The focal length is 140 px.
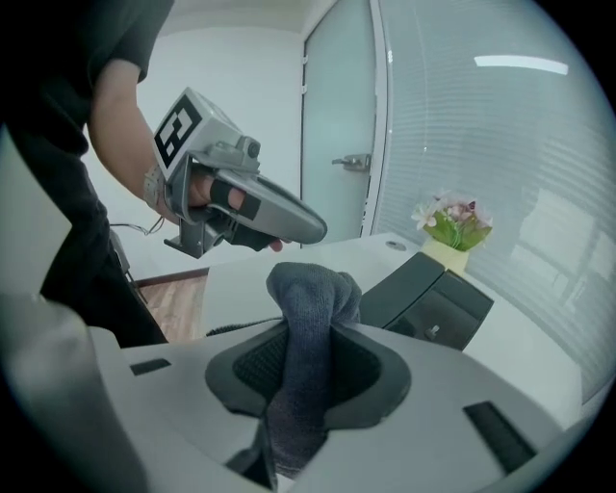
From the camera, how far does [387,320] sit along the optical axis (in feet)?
0.431

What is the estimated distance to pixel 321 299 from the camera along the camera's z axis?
3.90 inches

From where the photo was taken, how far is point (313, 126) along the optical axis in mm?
948

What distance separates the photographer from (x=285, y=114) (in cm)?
100.9

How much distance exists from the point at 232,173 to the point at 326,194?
3.081 ft

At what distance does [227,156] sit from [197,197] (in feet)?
0.150

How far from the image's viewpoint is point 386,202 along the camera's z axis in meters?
0.547

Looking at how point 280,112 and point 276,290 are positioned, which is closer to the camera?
point 276,290

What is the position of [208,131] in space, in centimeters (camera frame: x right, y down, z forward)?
(-8.1, -9.2, 8.4)

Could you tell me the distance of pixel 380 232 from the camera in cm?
60.6

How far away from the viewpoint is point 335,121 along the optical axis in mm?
700

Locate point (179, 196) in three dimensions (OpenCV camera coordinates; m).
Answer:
(-0.103, -0.040, 0.090)

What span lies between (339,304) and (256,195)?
0.104 meters

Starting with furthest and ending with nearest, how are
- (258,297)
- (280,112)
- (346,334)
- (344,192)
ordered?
1. (280,112)
2. (344,192)
3. (258,297)
4. (346,334)

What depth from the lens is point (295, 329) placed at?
9.0 cm

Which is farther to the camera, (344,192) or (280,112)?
(280,112)

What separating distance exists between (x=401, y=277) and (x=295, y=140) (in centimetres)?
143.9

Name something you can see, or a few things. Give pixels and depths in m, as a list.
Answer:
- cloth (311, 298): 0.098 m
